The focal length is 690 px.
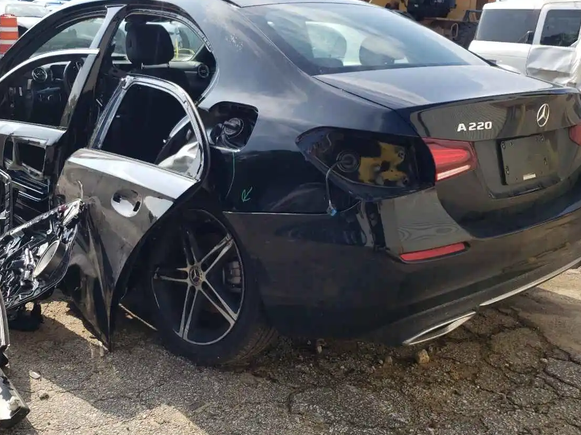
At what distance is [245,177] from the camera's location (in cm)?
262

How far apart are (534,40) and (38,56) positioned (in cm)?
730

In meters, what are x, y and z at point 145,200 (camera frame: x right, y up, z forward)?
(-0.61, 0.07, 2.88)

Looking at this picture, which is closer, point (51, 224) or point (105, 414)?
point (105, 414)

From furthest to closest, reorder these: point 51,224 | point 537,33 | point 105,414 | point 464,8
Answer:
1. point 464,8
2. point 537,33
3. point 51,224
4. point 105,414

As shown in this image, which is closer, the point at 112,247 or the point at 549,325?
the point at 112,247

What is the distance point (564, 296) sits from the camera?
13.0 feet

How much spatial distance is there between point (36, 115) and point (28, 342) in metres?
1.55

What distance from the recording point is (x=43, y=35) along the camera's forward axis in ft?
13.2

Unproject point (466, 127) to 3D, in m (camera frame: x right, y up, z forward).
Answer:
(0.64, 0.33, 2.53)

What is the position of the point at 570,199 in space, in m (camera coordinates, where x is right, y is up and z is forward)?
(1.21, 0.08, 3.03)

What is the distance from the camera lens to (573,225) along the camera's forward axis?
2.98 m

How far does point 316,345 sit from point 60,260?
126 centimetres

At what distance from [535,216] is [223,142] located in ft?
4.25

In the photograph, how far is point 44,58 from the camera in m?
3.94

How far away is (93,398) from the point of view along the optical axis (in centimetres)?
285

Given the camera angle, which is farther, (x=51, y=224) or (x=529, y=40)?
(x=529, y=40)

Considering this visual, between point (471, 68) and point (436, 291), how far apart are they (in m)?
1.18

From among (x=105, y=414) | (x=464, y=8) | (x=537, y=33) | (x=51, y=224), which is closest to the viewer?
(x=105, y=414)

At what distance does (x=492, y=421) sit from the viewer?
2729 mm

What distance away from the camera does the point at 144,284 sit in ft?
10.7

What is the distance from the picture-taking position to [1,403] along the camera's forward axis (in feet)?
8.62

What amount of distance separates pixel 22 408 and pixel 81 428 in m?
0.23
